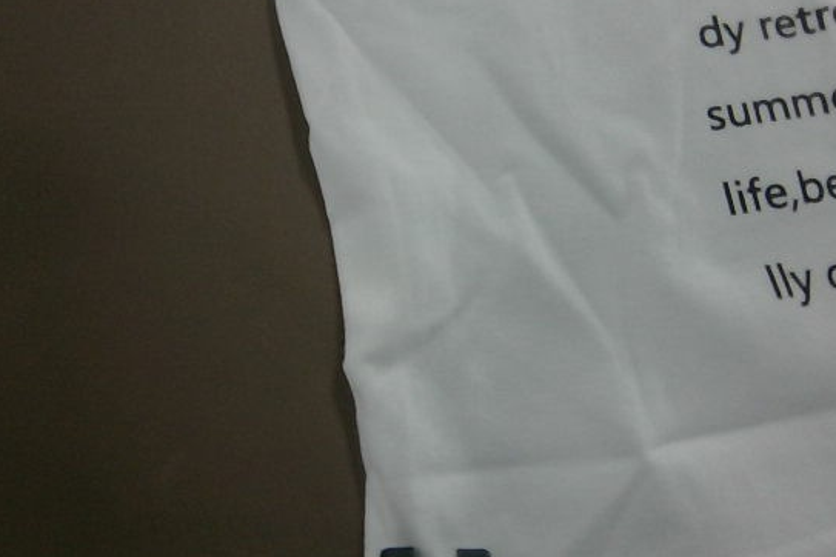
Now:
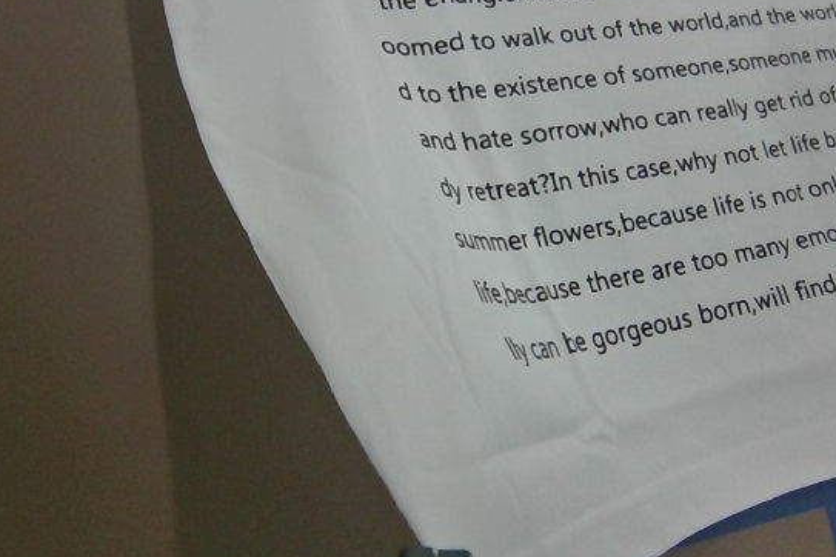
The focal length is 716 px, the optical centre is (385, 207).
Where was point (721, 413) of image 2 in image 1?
out of view
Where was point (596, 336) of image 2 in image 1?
out of view
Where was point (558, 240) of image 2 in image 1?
out of view
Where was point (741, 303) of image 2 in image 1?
out of view
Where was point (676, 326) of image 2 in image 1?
out of view
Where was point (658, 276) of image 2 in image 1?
out of view
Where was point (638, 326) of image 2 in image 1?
out of view
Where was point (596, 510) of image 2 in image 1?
out of view
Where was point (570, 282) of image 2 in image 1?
out of view
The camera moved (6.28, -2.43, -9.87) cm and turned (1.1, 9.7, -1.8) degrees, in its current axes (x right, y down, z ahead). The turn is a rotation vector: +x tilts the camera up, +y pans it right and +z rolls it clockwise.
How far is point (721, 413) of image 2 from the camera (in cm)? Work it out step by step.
Same point in image 1: out of view, so can't triangulate
Depth: about 29.4 cm
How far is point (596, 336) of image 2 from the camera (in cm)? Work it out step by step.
Same point in image 1: out of view, so can't triangulate
Depth: about 28.5 cm
